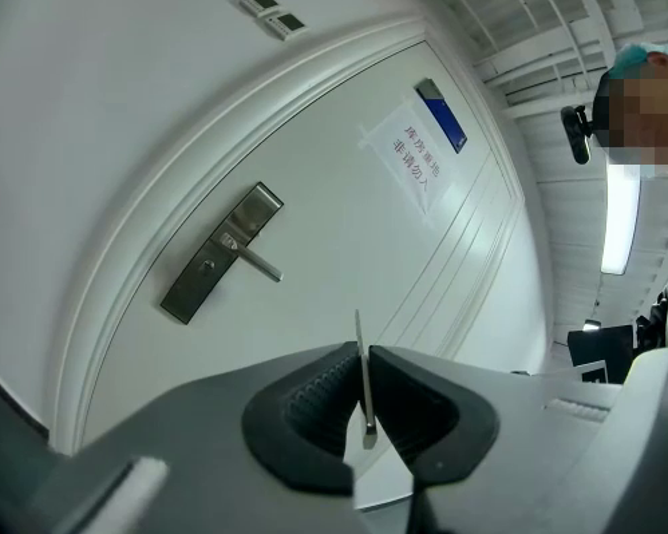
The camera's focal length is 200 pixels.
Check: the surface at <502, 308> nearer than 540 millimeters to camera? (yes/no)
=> No.
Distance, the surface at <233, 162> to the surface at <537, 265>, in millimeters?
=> I get 1790 millimeters.
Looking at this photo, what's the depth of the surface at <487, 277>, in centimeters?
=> Estimated at 71.1 centimeters.
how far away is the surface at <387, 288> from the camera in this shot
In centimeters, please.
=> 51.4 centimeters, roughly.
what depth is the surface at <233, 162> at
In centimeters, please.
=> Looks like 32.8 centimeters.
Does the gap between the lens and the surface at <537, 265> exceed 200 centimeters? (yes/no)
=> No.
